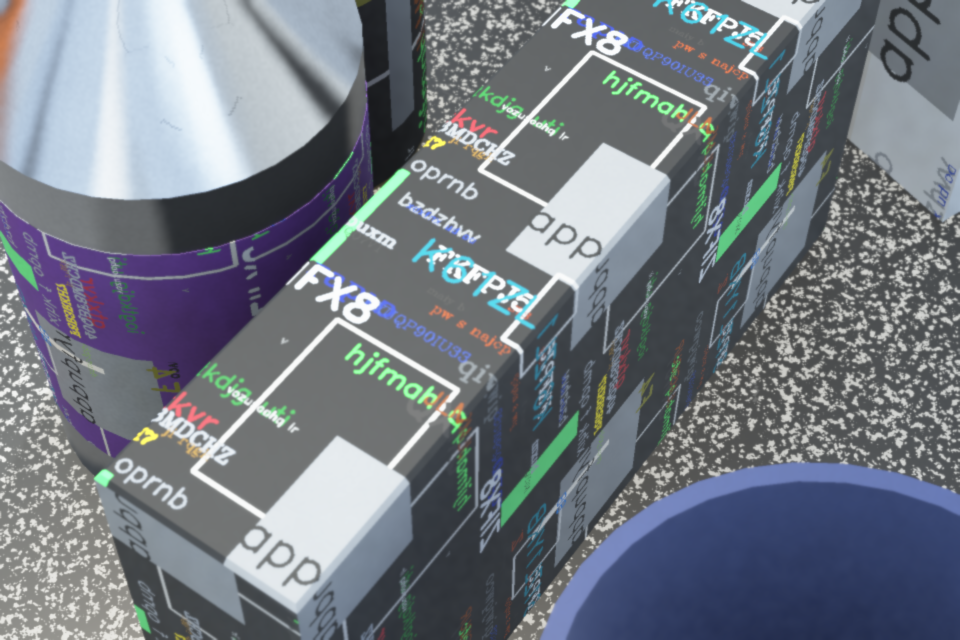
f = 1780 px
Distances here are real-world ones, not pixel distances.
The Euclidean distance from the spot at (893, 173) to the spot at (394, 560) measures 18.8 centimetres.
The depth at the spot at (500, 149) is 28.3 centimetres.
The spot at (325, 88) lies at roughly 28.1 centimetres from the camera.
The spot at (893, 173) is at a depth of 39.8 centimetres.
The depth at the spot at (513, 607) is 32.2 centimetres.
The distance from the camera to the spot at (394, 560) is 25.6 centimetres.
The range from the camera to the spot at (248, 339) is 26.0 centimetres.
